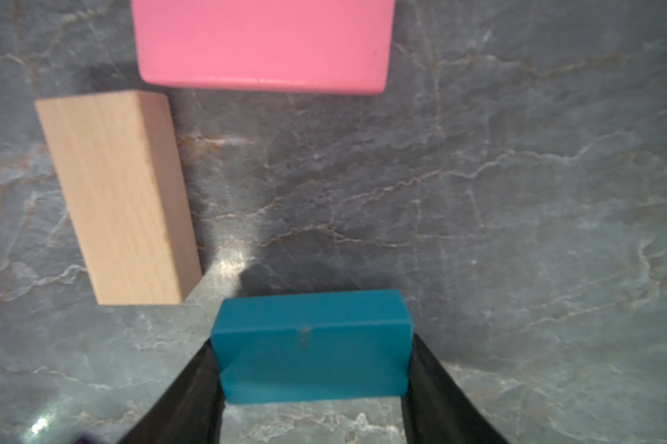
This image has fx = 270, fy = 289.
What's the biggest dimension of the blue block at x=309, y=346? about 59 mm
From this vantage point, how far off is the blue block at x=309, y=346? about 79 mm
